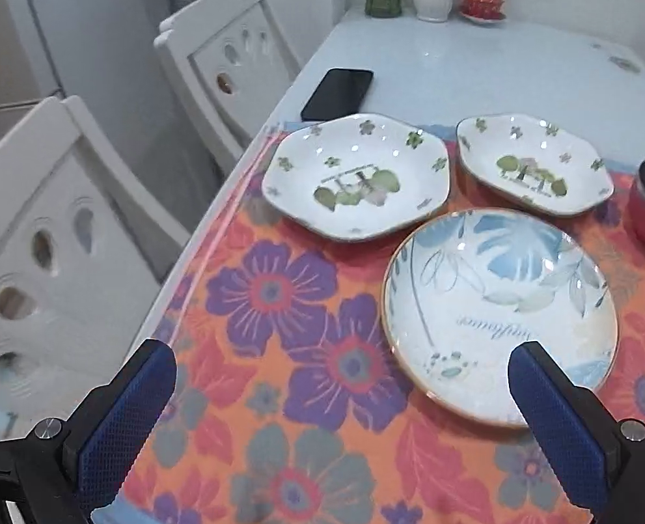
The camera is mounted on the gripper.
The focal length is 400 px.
Q: Which has the lower depth value, the surface at (545, 152) or the surface at (15, 137)?
A: surface at (15, 137)
Q: Please report the distance between the lens and the surface at (608, 207). Answer in millimeters. Number only.
A: 370
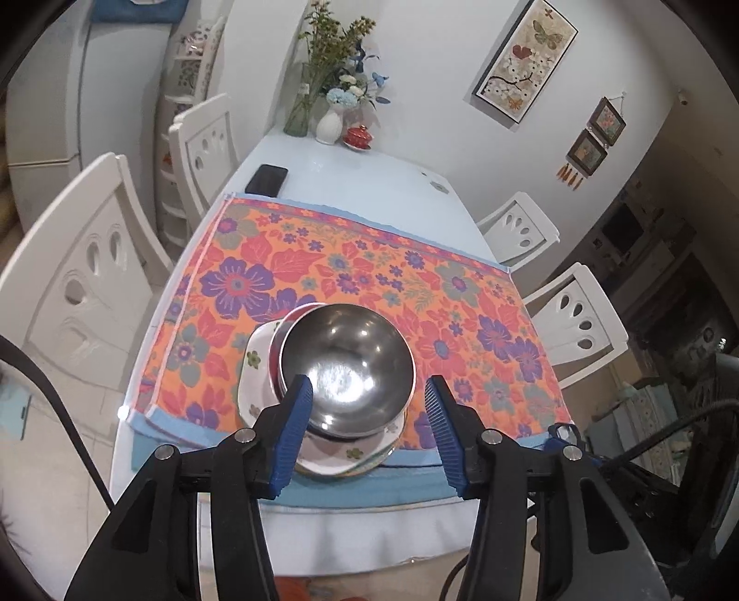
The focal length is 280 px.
Q: Which has the lower depth value, the surface at (328, 266) or the surface at (492, 120)?
A: surface at (328, 266)
Q: Please report the distance between the lens and the surface at (297, 518). Answer in millimeters. Number only.
A: 240
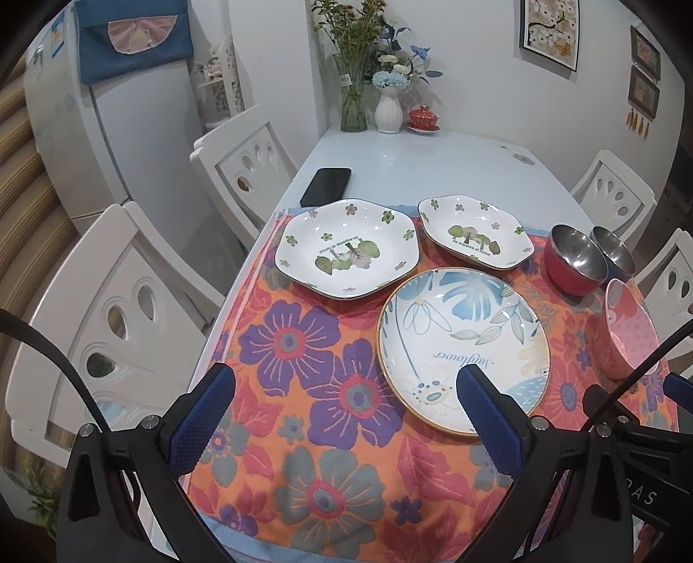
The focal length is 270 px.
Q: Which has the lower depth value, the surface at (334, 404) or the surface at (230, 199)?
A: surface at (334, 404)
Q: Please report the distance between the lens and the surface at (319, 330). Answer in millimeters. Number only.
A: 298
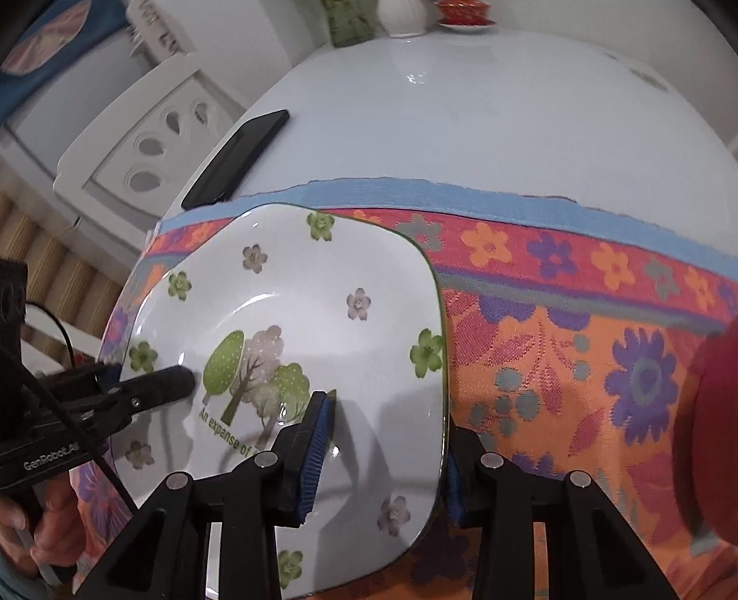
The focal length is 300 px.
Q: Which has the lower depth value, the surface at (573, 176) or the surface at (301, 474)?
A: surface at (301, 474)
Q: Please report the distance between the lens and the surface at (393, 148). Answer in millimeters. Number only.
A: 224
